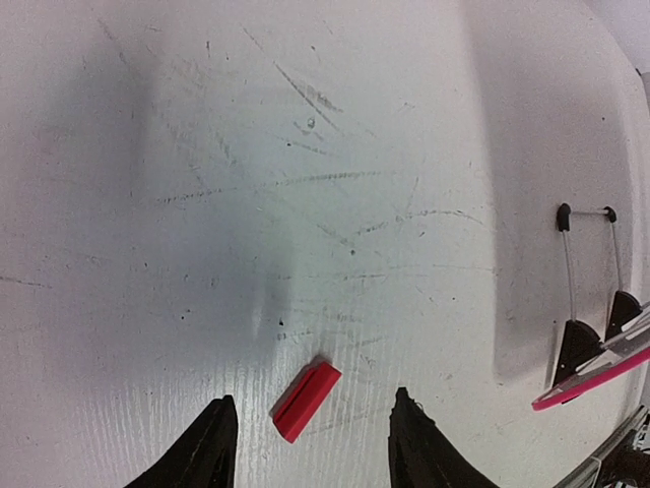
<question>Which has the lower depth value, the surface at (465, 173) or the surface at (119, 359)?
A: the surface at (465, 173)
B: the surface at (119, 359)</question>
<answer>B</answer>
<question>quick check: the surface at (414, 472) or the surface at (426, 325) closer to cam?
A: the surface at (414, 472)
B: the surface at (426, 325)</question>
<answer>A</answer>
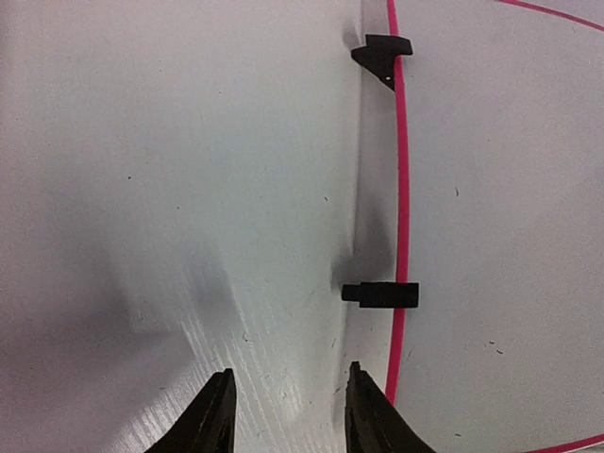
<question>Which has the lower depth value, the surface at (329, 129) or the surface at (264, 209)?
A: the surface at (329, 129)
B: the surface at (264, 209)</question>
<answer>B</answer>
<question>quick check: the surface at (375, 238) or the surface at (235, 152) closer to cam?
A: the surface at (235, 152)
B: the surface at (375, 238)</question>
<answer>A</answer>
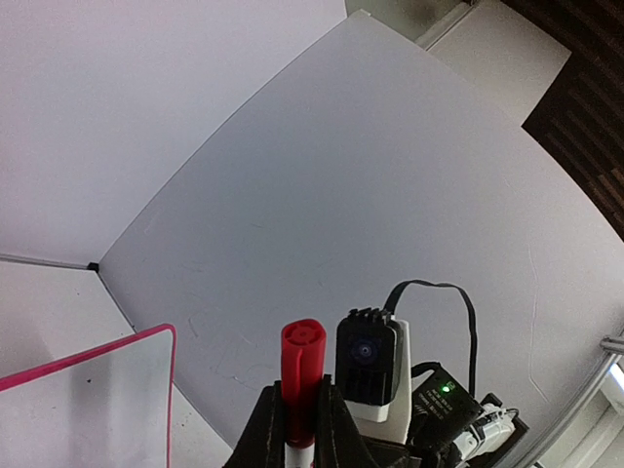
<question>Which has the lower depth value, the surface at (246, 161) or the surface at (525, 319)?
A: the surface at (525, 319)
B: the surface at (246, 161)</question>
<answer>A</answer>
<question>quick check: the surface at (434, 314) or the surface at (219, 208) closer to cam?
A: the surface at (434, 314)
B: the surface at (219, 208)</question>
<answer>A</answer>
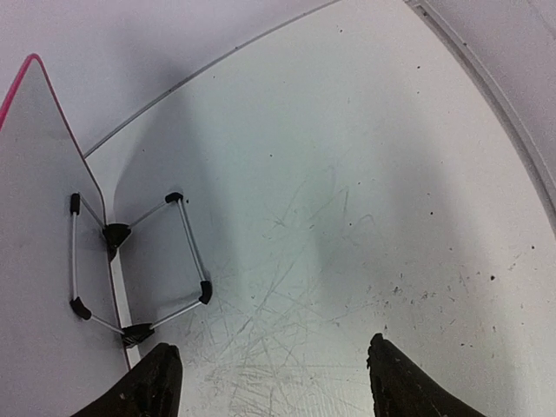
<question>Which has the lower depth value, the surface at (155, 82) or the surface at (28, 301)?
A: the surface at (155, 82)
B: the surface at (28, 301)</question>
<answer>B</answer>
<question>quick check: the surface at (383, 233) or the surface at (164, 386) closer to cam?
A: the surface at (164, 386)
B: the surface at (383, 233)</question>
<answer>A</answer>
